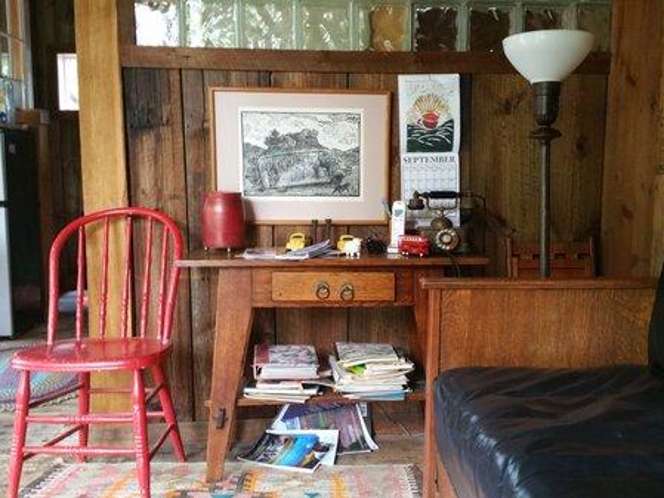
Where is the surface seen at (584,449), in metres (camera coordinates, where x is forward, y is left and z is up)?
(1.10, -0.43, -0.34)

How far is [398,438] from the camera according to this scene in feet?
7.62

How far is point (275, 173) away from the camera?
7.56 ft

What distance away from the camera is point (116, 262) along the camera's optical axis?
90.7 inches

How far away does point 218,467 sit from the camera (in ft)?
6.52

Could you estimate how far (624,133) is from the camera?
7.36 feet

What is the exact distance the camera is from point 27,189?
4.08m

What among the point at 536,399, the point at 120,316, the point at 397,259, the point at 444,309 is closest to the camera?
the point at 536,399

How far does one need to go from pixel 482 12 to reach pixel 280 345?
1377 mm

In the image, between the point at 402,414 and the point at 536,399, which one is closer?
the point at 536,399

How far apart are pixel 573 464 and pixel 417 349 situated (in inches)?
49.8

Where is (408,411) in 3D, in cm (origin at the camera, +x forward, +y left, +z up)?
(246, -29, -61)

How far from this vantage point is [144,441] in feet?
5.78

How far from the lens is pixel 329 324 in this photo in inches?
93.9

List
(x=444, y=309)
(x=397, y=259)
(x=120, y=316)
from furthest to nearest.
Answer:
1. (x=120, y=316)
2. (x=397, y=259)
3. (x=444, y=309)

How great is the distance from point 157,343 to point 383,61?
118 centimetres

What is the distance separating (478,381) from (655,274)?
938 mm

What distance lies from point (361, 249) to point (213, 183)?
0.57 metres

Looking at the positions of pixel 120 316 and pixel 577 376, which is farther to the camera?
pixel 120 316

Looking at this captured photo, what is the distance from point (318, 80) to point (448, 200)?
611 millimetres

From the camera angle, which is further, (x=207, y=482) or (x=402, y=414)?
(x=402, y=414)

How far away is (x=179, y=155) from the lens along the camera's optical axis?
2.29 meters

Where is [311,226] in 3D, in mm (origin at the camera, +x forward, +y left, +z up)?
(2336, 72, 78)
